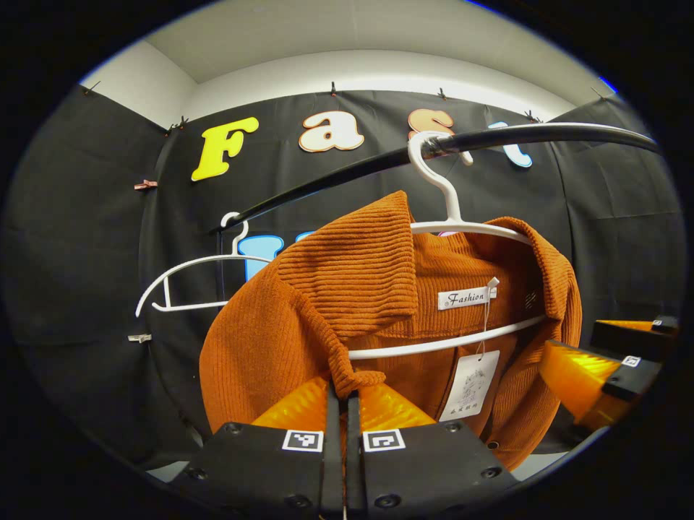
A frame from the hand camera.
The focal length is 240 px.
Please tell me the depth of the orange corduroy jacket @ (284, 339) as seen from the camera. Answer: I'd say 12.0cm.
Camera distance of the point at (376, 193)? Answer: Depth: 70.3cm.
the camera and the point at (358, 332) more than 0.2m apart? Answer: nope
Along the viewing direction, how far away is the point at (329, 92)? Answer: Maybe 74.0cm.
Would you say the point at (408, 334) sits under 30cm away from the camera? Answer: yep
